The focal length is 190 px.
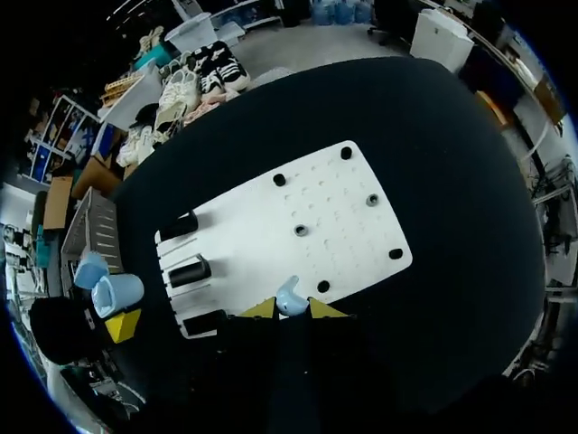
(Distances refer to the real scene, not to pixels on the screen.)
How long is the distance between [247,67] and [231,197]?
6.409 feet

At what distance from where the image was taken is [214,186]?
230mm

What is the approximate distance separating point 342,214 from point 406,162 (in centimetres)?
11.2

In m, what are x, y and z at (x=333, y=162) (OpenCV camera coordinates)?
(0.046, -0.073, 0.202)

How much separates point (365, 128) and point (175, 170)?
284 millimetres

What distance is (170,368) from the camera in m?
0.197

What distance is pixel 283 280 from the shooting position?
19.0cm

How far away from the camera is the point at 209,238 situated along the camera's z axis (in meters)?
0.211

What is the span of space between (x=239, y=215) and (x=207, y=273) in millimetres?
74

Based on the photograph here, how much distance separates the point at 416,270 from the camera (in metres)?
0.176

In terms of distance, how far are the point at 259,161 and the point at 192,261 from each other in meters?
0.150

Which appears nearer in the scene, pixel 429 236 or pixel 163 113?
pixel 429 236

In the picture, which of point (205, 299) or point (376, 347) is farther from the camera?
point (205, 299)

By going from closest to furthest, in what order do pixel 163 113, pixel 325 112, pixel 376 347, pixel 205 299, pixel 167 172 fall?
pixel 376 347 → pixel 205 299 → pixel 325 112 → pixel 167 172 → pixel 163 113

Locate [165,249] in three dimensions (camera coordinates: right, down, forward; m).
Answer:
(-0.176, 0.031, 0.221)

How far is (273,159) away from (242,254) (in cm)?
11.9

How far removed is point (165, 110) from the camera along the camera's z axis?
48.6cm

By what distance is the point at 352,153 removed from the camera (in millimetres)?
200

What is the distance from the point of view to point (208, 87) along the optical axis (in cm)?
53.8

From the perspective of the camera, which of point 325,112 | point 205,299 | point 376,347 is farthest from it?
point 325,112

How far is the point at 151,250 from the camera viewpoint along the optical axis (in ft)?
0.771

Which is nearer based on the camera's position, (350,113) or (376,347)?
(376,347)

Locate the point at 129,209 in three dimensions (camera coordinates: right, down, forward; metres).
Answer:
(-0.311, -0.034, 0.263)
